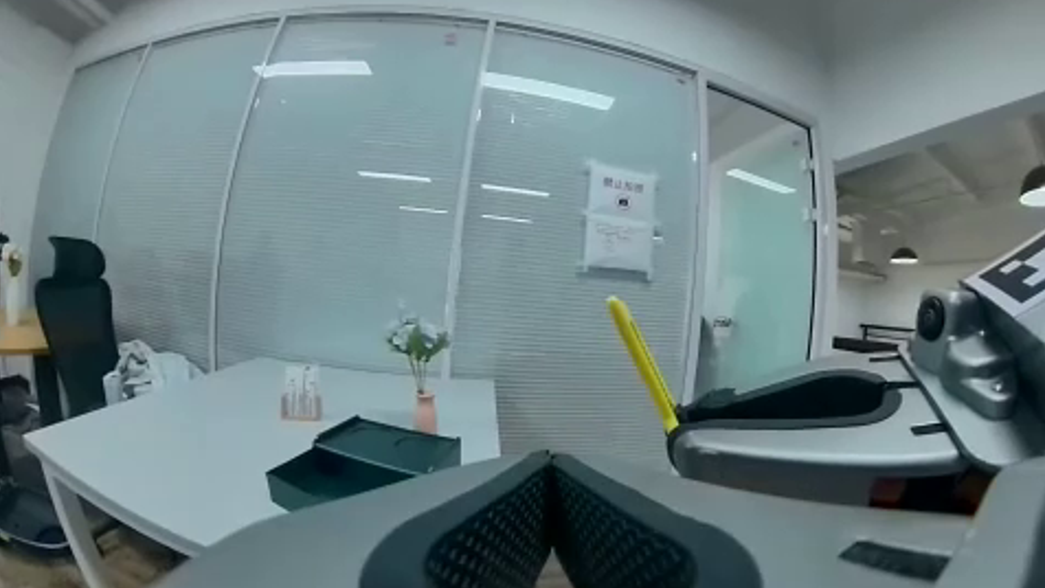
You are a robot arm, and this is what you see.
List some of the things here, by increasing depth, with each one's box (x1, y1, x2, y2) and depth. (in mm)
1. dark green box: [268, 417, 461, 511], 492 mm
2. pink flower vase: [413, 391, 437, 434], 695 mm
3. small white card: [281, 364, 323, 421], 714 mm
4. white paper sign: [582, 213, 654, 276], 1457 mm
5. white paper sign: [588, 162, 659, 224], 1467 mm

